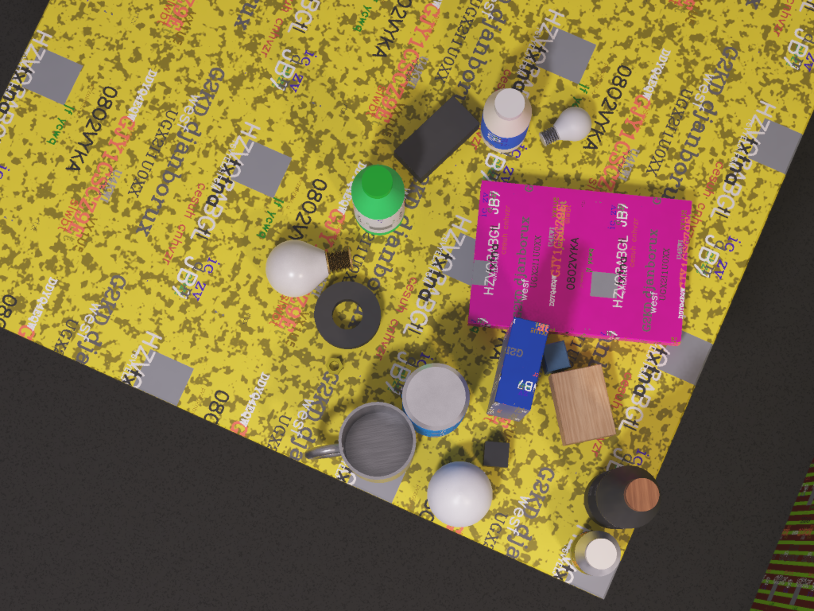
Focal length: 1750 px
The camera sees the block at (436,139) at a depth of 6.0 ft.
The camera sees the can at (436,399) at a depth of 5.6 ft.
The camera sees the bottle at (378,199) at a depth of 5.6 ft.
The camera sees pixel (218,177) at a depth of 6.1 ft.
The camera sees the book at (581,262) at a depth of 6.0 ft.
